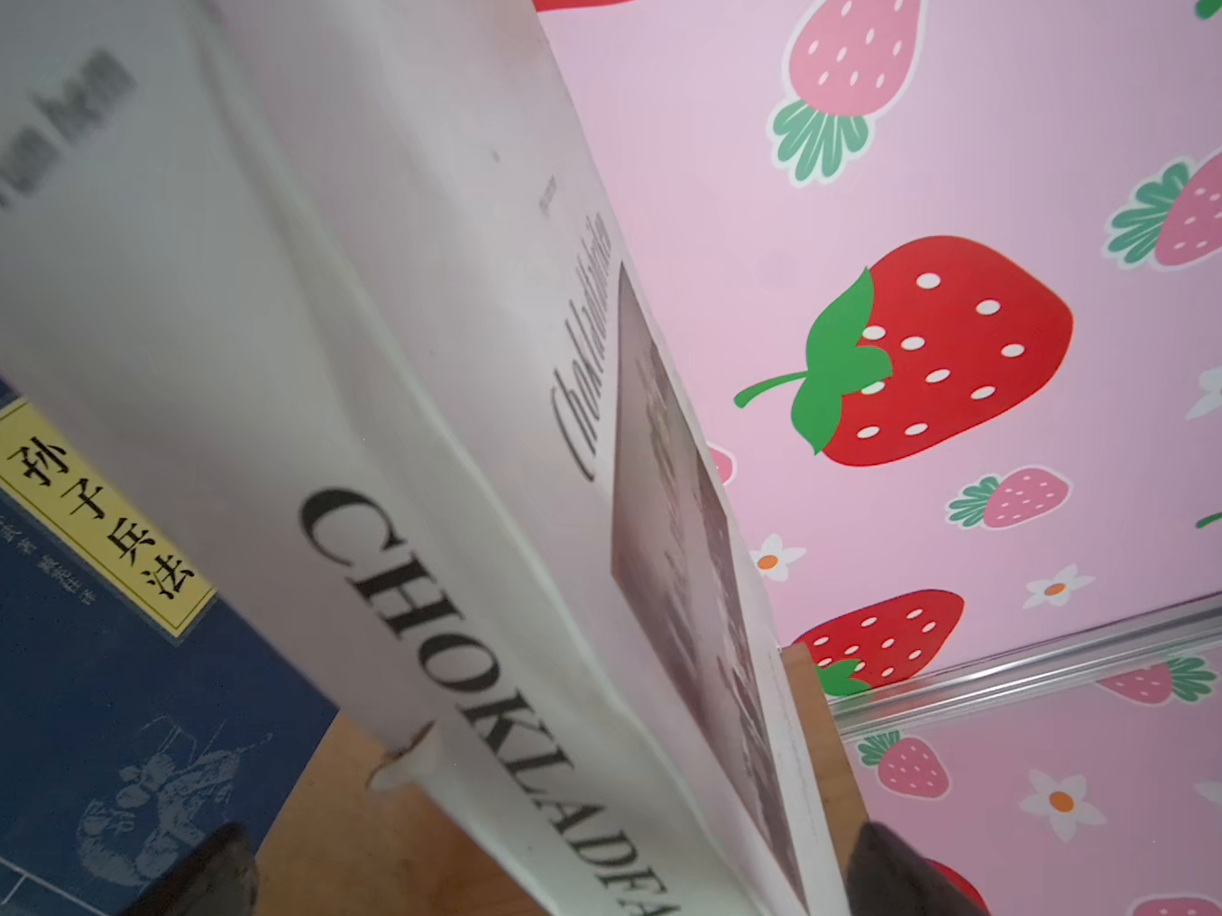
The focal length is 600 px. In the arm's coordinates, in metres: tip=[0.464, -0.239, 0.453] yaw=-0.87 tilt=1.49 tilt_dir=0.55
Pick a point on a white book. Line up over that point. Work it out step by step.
White book: pixel (223, 176)
Going straight down, the gripper lands at: (547, 861)
Error right in the picture ≈ -0.090 m
Error up in the picture ≈ 0.009 m
Picture right, in the arm's axes = (cos(yaw), sin(yaw)) = (cos(-0.87), sin(-0.87)) = (0.645, -0.764)
Picture up, in the arm's axes = (-sin(yaw), cos(yaw)) = (0.764, 0.645)
Move = error right × picture right + error up × picture up = -0.090 × (0.645, -0.764) + 0.009 × (0.764, 0.645) = (-0.051, 0.075) m
Target = tip + move = (0.464, -0.239) + (-0.051, 0.075) = (0.413, -0.164) m
Length of the move = √((-0.051)² + 0.075²) = 0.091 m
Lined up already (within 0.02 m)? 0.091 ≥ 0.02, so no
